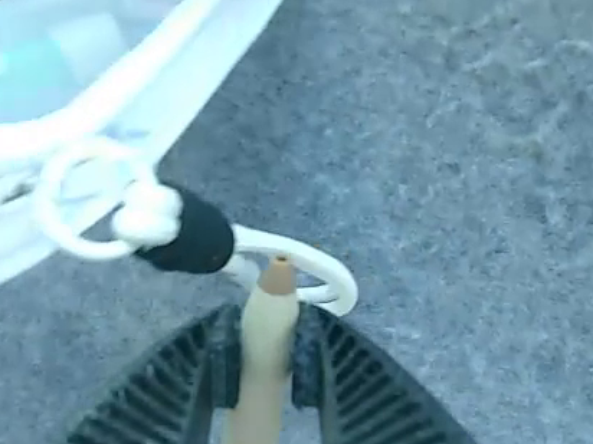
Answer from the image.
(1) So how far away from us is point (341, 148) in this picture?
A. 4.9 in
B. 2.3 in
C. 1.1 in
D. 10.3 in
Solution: D
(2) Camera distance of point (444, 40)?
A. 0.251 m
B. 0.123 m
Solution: A
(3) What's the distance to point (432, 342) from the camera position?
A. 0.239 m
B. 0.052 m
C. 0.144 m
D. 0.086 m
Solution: A
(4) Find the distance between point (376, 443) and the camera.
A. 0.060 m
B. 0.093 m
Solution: B
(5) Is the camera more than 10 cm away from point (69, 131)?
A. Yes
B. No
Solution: A
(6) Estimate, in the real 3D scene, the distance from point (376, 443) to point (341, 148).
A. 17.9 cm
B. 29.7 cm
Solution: A
